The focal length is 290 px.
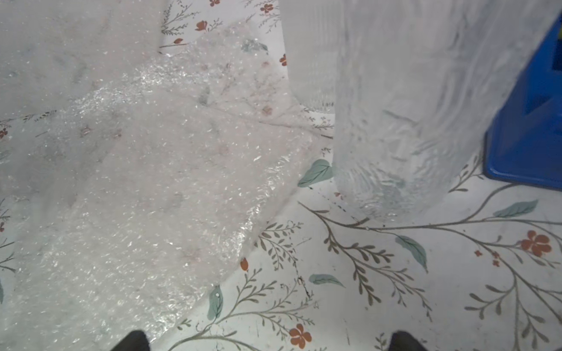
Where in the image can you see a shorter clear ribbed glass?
(417, 91)

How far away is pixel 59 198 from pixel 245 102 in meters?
0.214

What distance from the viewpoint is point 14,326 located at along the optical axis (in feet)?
0.776

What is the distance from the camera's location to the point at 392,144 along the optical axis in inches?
5.25

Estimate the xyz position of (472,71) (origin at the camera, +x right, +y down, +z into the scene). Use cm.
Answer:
(6.1, -3.1, 9.5)

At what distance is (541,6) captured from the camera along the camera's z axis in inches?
3.21

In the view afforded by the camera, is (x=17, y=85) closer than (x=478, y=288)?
No

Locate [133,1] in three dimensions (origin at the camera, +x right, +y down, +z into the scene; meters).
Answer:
(-0.205, -0.224, 0.397)

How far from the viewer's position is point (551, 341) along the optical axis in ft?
0.559

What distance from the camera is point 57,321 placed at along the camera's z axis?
0.231 metres

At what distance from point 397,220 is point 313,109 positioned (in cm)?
11.8

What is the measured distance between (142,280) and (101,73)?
10.17 inches

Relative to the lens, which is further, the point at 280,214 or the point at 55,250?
the point at 55,250

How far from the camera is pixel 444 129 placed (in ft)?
0.390

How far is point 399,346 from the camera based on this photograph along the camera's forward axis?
8.9 centimetres

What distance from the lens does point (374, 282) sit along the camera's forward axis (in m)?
0.200

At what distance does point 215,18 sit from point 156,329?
32.1cm

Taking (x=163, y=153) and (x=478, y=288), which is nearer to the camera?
(x=478, y=288)
